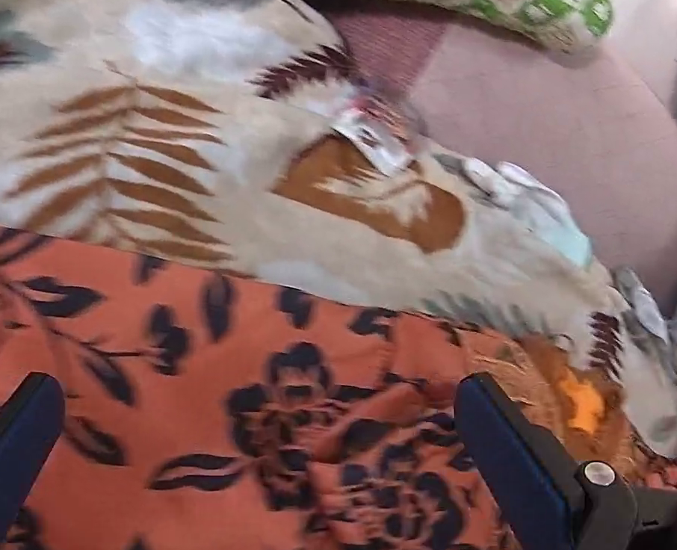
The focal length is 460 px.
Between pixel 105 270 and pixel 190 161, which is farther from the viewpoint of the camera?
pixel 190 161

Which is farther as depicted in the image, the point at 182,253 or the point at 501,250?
the point at 501,250

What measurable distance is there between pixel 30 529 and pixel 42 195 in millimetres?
147

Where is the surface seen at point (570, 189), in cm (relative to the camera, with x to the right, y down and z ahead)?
(25.9, -8.8, 45.4)

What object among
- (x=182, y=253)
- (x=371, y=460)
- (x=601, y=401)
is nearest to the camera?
(x=371, y=460)

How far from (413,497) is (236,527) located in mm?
66

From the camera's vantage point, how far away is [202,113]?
10.17 inches

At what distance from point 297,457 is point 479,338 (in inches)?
5.71

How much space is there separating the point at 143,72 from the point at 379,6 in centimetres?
24.4

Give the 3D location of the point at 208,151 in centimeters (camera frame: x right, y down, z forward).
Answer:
(-7.3, -7.0, 24.6)

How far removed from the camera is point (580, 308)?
16.35 inches

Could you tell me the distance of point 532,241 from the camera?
0.40 m

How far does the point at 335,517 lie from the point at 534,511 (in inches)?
3.86

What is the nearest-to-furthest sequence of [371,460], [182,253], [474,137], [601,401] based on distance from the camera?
[371,460]
[182,253]
[601,401]
[474,137]

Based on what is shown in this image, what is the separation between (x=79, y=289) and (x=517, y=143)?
418 mm

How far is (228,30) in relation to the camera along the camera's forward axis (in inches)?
12.15

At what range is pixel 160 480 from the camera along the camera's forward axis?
0.466 ft

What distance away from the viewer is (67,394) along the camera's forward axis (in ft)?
0.45

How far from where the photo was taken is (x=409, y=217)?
0.33 m

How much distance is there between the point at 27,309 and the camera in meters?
0.14

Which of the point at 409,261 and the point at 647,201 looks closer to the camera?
the point at 409,261

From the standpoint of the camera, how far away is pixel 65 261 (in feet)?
0.54

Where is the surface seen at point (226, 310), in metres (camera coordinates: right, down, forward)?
(-0.050, 0.016, 0.200)
